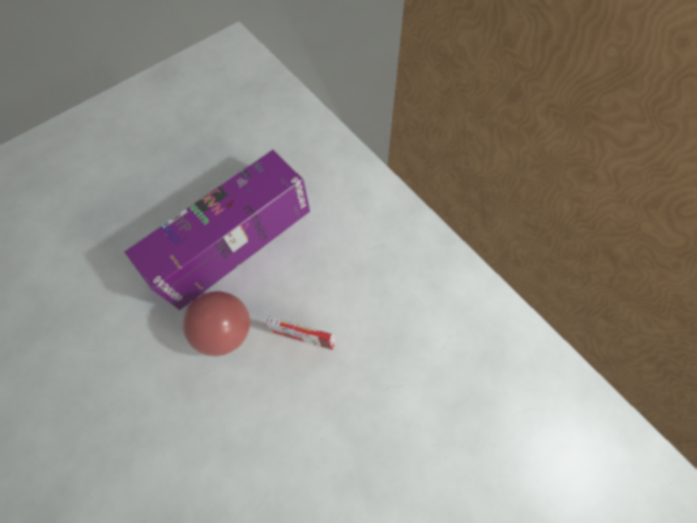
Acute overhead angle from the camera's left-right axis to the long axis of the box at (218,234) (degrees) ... 42
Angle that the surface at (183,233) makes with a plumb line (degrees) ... 90
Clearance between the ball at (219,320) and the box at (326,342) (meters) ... 0.017
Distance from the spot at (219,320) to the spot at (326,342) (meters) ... 0.090
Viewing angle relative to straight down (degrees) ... 24
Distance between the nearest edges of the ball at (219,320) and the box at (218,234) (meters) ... 0.018
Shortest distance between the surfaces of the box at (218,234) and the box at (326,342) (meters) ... 0.074
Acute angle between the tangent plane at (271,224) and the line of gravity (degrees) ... 0
